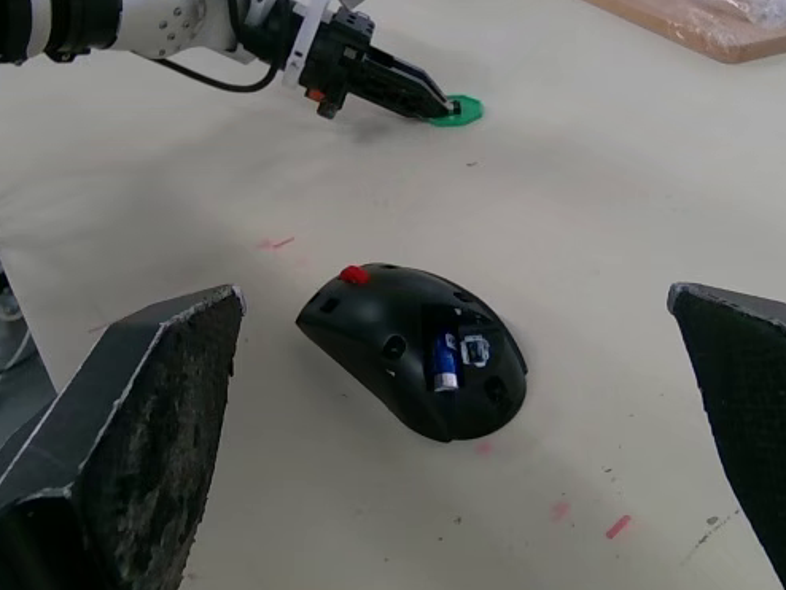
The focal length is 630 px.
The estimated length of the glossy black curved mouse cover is 9.7 centimeters.
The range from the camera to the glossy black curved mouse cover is 25.0 centimeters.
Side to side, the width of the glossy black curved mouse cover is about 5.9 centimeters.
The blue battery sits 24.3 centimeters from the camera.
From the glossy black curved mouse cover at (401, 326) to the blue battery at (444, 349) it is 2.0 centimeters.
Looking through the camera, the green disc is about 45.5 centimeters away.
